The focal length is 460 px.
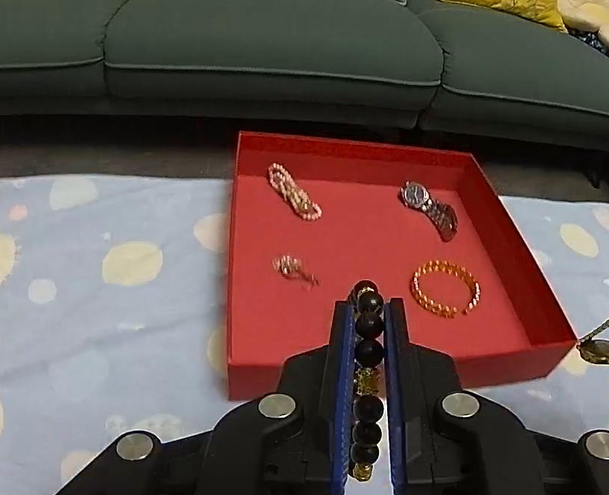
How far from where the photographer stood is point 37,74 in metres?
0.772

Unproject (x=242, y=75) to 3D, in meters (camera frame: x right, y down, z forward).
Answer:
(-0.127, -0.326, 0.843)

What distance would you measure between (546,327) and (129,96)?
0.855 meters

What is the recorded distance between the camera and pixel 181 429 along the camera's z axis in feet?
0.875

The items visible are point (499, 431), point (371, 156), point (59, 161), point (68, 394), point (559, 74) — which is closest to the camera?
point (499, 431)

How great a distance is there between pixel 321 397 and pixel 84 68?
91.4 centimetres

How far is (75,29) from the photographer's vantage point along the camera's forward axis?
77.0 centimetres

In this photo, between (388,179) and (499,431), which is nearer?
(499,431)

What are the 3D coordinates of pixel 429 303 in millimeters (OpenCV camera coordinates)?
(98, 45, 356)

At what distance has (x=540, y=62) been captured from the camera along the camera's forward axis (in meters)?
0.948

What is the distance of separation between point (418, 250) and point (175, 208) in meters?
0.223

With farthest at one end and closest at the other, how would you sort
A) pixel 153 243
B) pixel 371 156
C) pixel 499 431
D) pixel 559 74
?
1. pixel 559 74
2. pixel 371 156
3. pixel 153 243
4. pixel 499 431

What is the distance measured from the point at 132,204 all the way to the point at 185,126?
866 mm

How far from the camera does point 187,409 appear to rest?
27.8 cm

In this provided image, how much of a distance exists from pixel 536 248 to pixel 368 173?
0.191 meters

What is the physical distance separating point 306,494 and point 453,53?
40.19 inches

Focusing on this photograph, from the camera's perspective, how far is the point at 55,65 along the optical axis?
771mm

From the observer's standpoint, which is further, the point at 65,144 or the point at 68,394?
the point at 65,144

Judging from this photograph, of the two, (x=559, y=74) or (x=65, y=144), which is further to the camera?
(x=65, y=144)

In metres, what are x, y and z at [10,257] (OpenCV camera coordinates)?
(-0.249, 0.014, 0.332)

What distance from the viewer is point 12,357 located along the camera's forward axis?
10.81 inches

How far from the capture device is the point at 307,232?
40.7cm

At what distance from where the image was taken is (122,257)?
0.357 m
